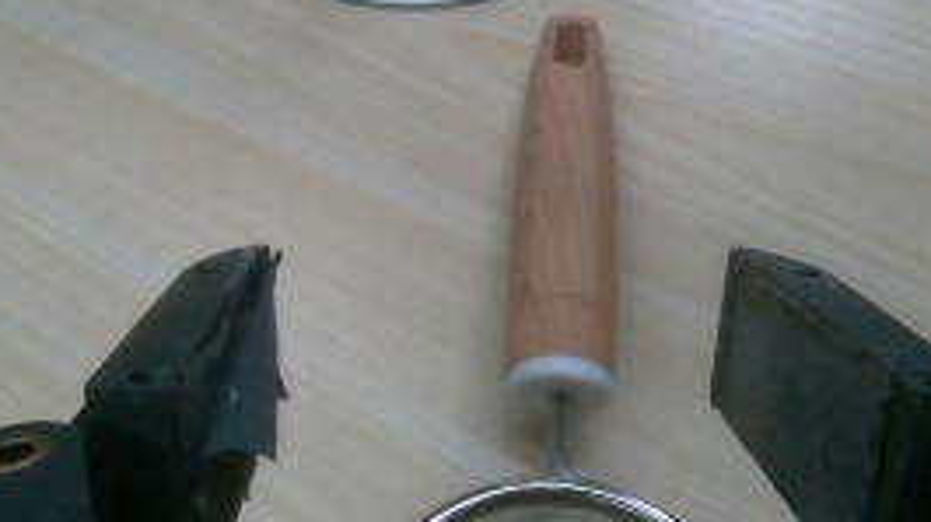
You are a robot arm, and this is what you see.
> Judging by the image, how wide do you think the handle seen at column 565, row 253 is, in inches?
Looks like 0.9 in.
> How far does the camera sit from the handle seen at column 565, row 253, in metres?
Close to 0.165 m.
